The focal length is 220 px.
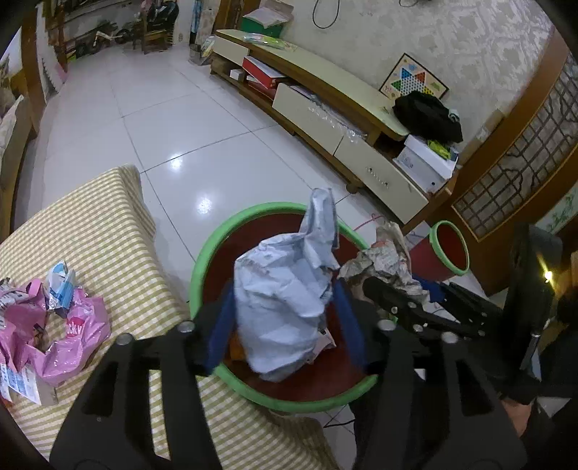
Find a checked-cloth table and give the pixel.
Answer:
(90, 231)

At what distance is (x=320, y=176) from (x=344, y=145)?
0.194 m

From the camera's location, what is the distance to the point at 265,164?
0.989m

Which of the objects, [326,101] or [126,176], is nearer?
[126,176]

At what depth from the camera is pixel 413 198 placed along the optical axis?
81.4cm

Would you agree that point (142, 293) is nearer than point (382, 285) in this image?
No

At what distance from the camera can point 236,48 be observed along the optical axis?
106.9 centimetres

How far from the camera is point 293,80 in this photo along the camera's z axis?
3.338 feet

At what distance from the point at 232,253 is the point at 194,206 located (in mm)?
601

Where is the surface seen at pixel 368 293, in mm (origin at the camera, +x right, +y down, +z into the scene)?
(64, 52, 162)

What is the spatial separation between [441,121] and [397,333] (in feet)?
3.093

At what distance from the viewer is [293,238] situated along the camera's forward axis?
4.72 inches

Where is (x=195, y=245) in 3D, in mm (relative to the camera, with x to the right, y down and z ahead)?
(-306, 61, 700)

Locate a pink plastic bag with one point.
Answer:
(69, 336)

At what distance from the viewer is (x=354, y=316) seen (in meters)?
0.086

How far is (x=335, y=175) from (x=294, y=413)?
1.046m

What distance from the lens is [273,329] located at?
0.335 feet

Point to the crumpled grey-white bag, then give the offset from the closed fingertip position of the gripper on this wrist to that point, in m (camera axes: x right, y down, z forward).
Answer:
[282, 304], offset (-0.002, 0.002, -0.029)

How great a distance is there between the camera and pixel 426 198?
771mm

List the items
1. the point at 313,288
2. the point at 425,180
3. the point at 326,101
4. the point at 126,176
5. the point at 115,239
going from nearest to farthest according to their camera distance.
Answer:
the point at 313,288 < the point at 115,239 < the point at 126,176 < the point at 425,180 < the point at 326,101
